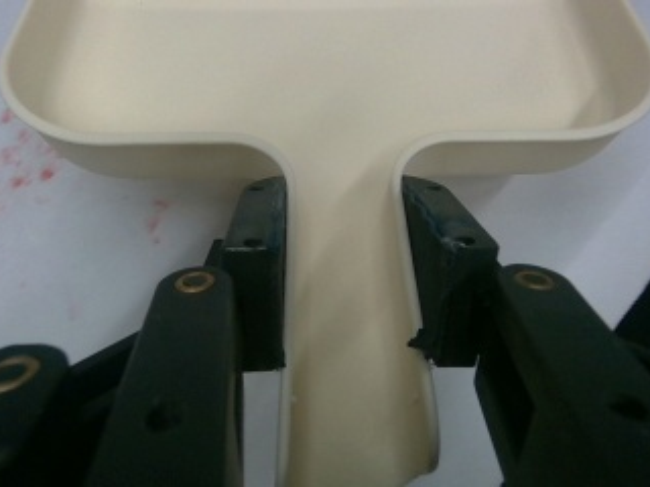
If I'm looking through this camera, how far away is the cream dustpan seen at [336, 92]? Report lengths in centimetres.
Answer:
12 centimetres
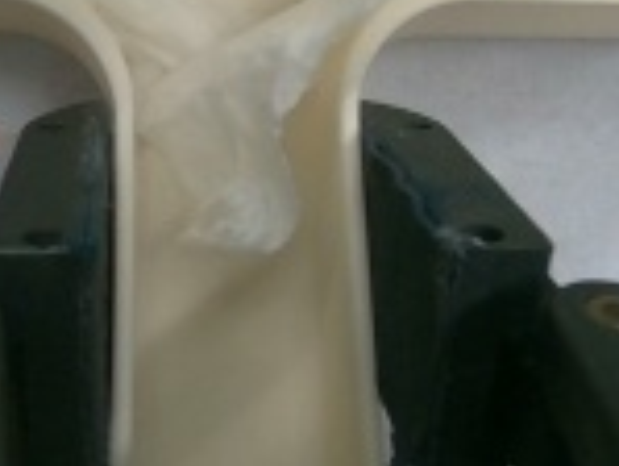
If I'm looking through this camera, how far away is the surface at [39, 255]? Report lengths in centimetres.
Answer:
7 centimetres
